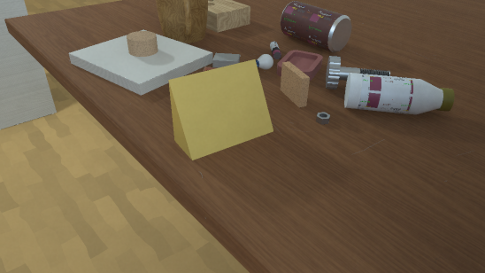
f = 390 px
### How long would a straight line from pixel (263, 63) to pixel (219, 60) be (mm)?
around 70 mm

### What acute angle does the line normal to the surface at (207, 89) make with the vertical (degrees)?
around 60 degrees

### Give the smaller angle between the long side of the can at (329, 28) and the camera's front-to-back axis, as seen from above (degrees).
around 42 degrees

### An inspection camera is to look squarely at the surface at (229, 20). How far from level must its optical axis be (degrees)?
around 0 degrees

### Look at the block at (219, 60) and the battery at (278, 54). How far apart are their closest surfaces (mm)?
around 58 mm

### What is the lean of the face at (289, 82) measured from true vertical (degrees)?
around 0 degrees

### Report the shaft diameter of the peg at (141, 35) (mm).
around 46 mm

